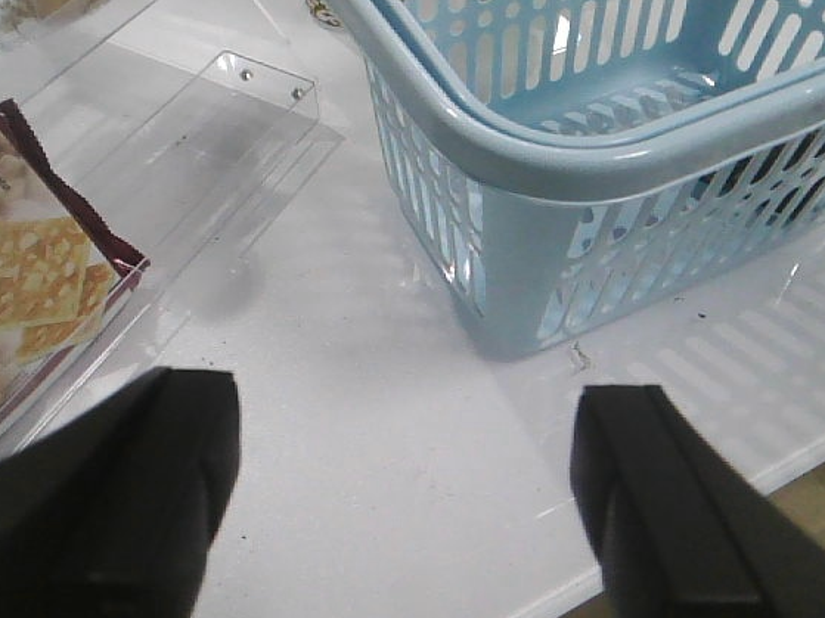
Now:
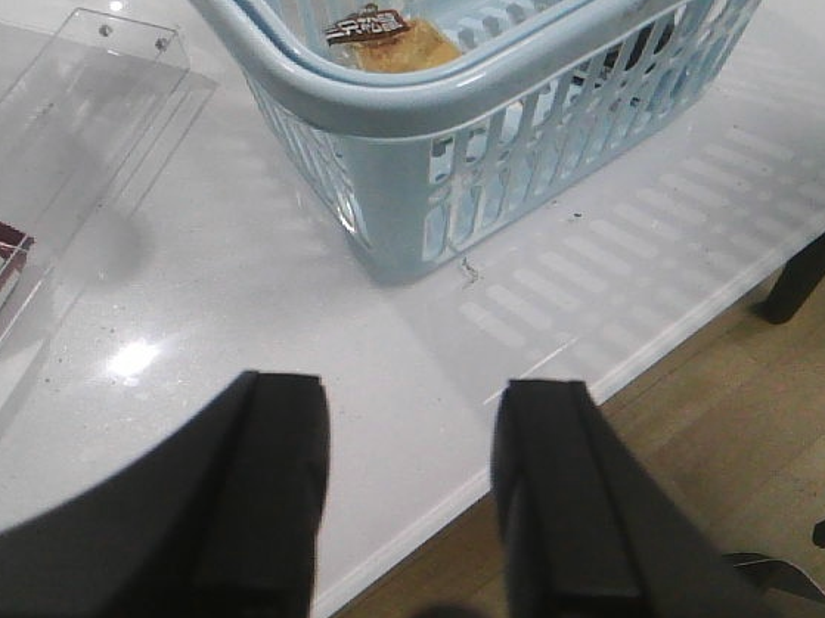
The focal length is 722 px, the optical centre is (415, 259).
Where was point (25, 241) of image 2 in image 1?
[143, 262]
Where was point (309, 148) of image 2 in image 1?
[438, 206]
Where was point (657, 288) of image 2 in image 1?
[785, 406]
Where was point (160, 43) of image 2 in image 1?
[296, 93]
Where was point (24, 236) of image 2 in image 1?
[142, 258]
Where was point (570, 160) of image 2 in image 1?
[705, 256]
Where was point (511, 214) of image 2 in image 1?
[632, 304]
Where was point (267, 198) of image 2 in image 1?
[379, 253]
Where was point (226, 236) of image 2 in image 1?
[334, 285]
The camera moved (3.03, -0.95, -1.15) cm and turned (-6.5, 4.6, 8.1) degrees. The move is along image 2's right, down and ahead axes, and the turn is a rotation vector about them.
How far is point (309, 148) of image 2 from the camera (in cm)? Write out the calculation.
Match in image 1: (438, 206)
Lens distortion: small
With the camera's turn undone = (438, 206) rotated by (6.5, -4.6, -8.1) degrees = (366, 124)
Disparity in x = 366 − 309 = 57 px
Pixels from centre = 366 − 415 = -49 px
Depth = (focal length × move right − pixels from centre × move ahead) / disparity = (722 × 3.03 − (-49) × (-1.15)) / 57 = (2187.66 − 56.35) / 57 = 2131.31 / 57 = 37.4 cm
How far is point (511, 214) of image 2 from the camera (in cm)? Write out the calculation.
Match in image 1: (632, 304)
Lens distortion: small
With the camera's turn undone = (632, 304) rotated by (6.5, -4.6, -8.1) degrees = (569, 196)
Disparity in x = 569 − 511 = 58 px
Pixels from centre = 569 − 415 = 154 px
Depth = (focal length × move right − pixels from centre × move ahead) / disparity = (722 × 3.03 − 154 × (-1.15)) / 58 = (2187.66 − (-177.1)) / 58 = 2364.76 / 58 = 40.8 cm
